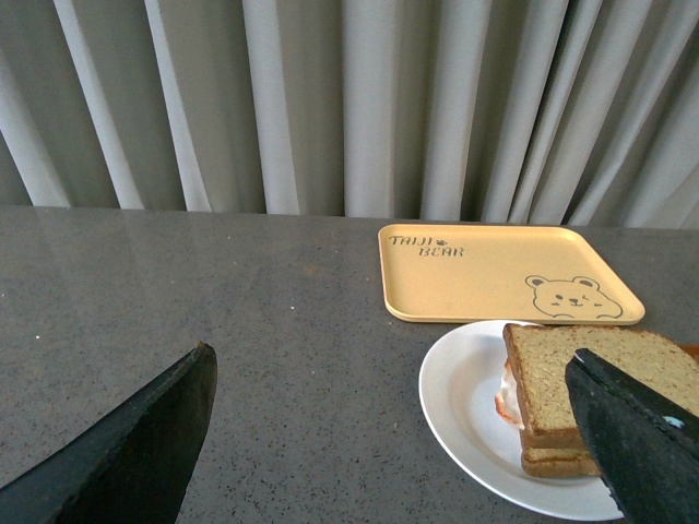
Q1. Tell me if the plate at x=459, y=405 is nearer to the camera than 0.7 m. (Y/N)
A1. Y.

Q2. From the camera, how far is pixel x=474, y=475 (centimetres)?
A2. 30.3 cm.

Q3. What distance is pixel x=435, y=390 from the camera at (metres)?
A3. 0.375 m.

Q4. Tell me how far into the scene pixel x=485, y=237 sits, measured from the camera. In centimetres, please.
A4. 66.7 cm.

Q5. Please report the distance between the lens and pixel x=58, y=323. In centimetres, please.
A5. 49.0 cm.

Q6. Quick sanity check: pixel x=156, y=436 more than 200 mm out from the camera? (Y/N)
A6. N.

